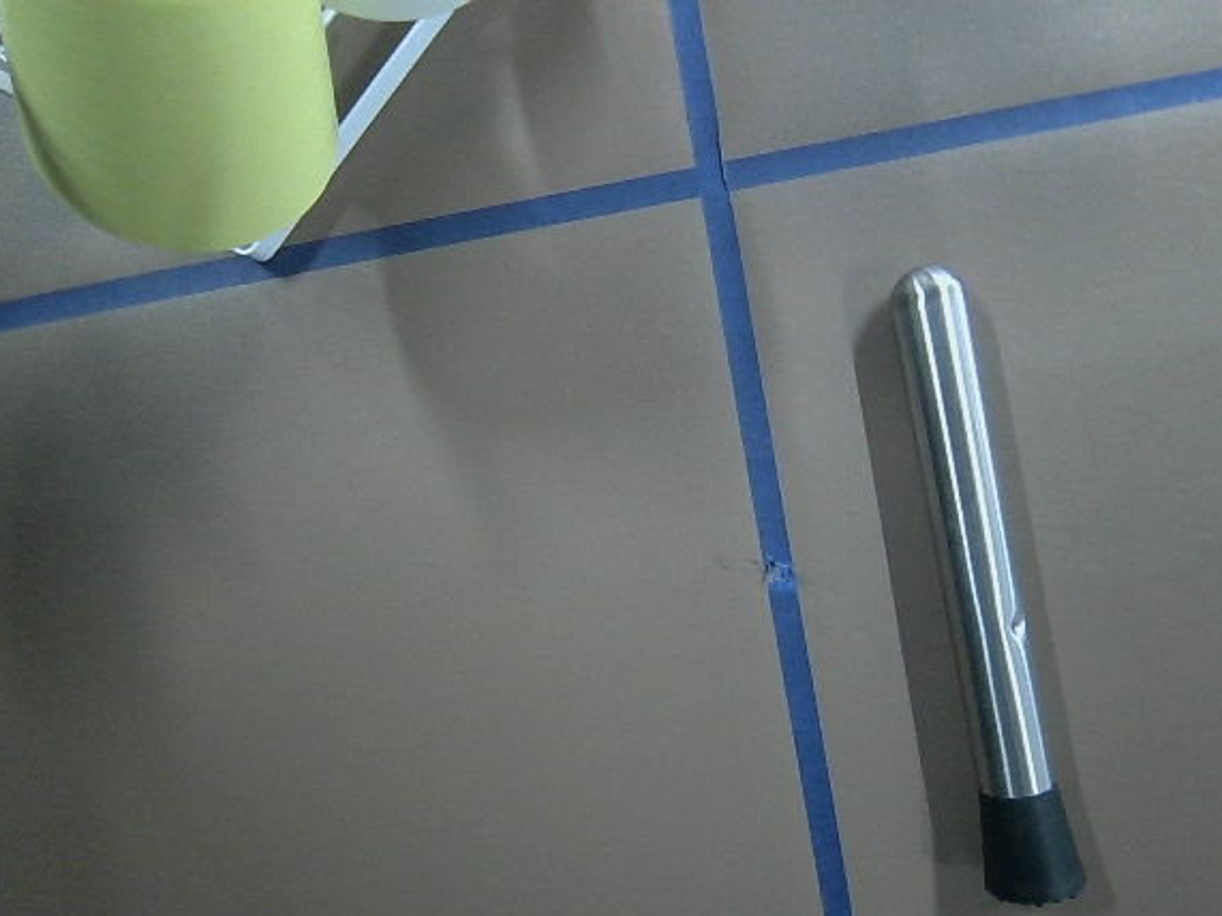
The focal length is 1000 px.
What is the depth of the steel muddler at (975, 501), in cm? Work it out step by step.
True size ≈ 20.6 cm
Edges: (939, 270), (1038, 904)
Size in pixels = √((1038 - 939)² + (904 - 270)²) = 642 px
Distance = focal length · true size / size in pixels = 1000 · 20.6 / 642 = 32.1 cm
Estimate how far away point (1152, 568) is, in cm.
33.5
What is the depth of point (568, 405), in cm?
33.7
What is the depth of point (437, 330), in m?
0.336
